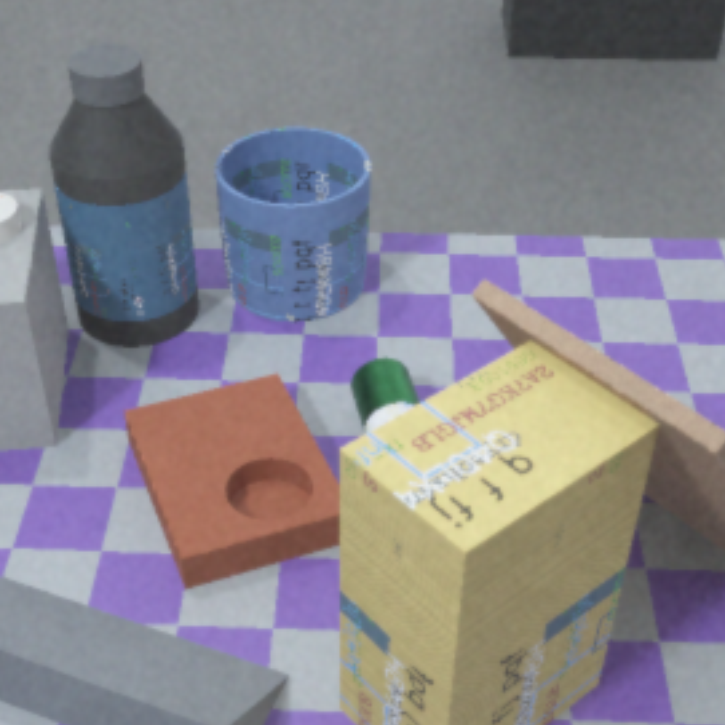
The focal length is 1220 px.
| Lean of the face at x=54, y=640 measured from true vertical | 56° |
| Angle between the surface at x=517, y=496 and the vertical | 89° |
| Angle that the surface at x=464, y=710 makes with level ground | 90° |
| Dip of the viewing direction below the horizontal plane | 39° |
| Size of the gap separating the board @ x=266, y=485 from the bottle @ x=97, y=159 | 6 cm |
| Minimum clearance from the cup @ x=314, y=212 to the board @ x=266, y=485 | 6 cm |
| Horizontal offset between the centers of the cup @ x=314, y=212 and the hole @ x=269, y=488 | 16 cm |
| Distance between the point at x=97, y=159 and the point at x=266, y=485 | 15 cm |
